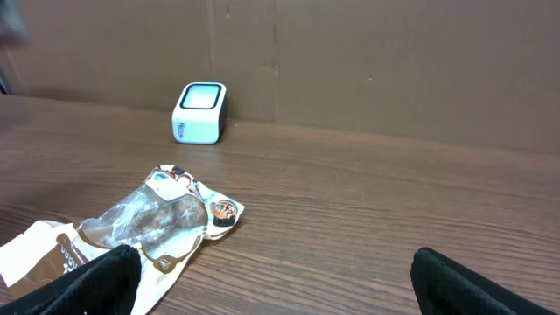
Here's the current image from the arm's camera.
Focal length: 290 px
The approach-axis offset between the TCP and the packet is 19.8 cm.
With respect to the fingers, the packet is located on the left.
